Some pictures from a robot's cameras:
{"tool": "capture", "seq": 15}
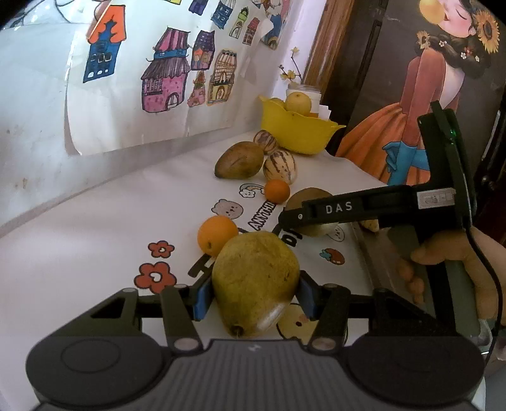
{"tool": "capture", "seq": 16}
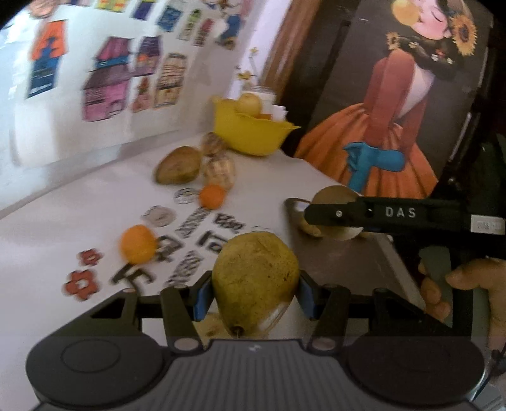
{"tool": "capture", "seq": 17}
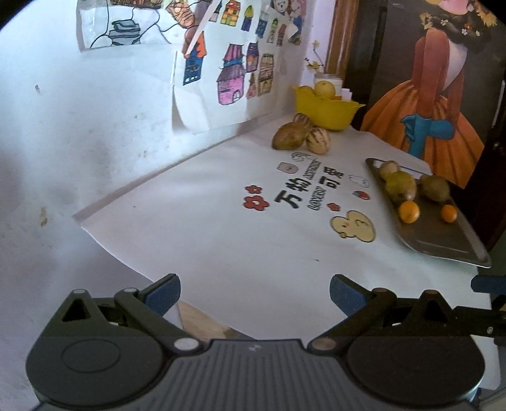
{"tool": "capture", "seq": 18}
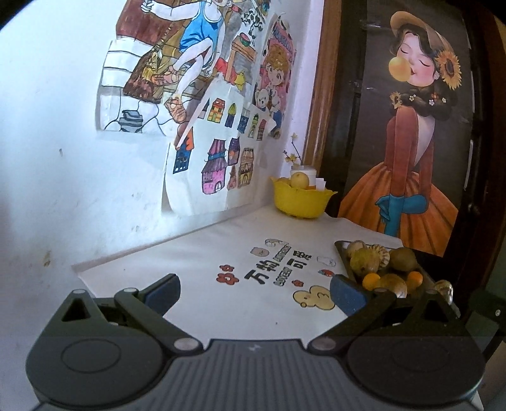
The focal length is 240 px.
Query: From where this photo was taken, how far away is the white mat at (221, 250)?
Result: 402 millimetres
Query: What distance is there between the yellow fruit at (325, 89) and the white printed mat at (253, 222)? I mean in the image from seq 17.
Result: 447 millimetres
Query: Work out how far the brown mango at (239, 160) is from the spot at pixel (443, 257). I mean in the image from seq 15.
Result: 258 millimetres
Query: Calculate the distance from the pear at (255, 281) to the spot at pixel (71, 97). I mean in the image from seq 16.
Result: 267 millimetres
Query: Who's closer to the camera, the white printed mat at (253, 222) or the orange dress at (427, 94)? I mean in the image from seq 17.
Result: the white printed mat
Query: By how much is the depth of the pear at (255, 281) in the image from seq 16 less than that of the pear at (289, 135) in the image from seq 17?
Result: 292 millimetres
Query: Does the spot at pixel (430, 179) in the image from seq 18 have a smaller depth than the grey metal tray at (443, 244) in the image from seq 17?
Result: nope
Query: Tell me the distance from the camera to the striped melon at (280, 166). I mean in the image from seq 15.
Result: 320 millimetres
